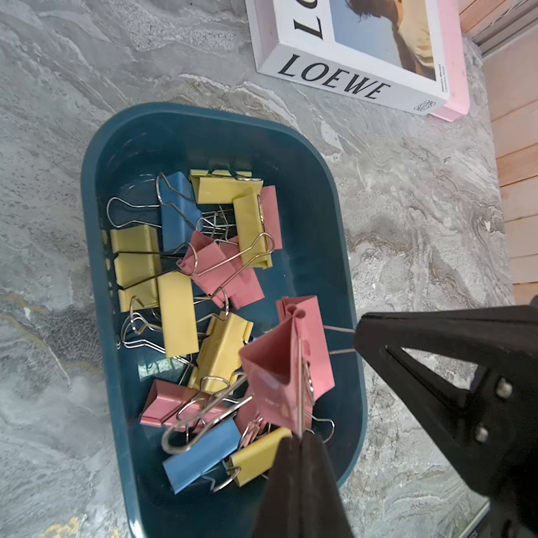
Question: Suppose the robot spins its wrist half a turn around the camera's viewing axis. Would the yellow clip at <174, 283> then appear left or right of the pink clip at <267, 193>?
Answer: Right.

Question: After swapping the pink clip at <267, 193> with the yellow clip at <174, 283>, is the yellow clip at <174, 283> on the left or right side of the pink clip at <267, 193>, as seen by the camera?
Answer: Right.

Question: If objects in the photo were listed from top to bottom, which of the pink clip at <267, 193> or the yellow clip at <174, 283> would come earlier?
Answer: The pink clip.

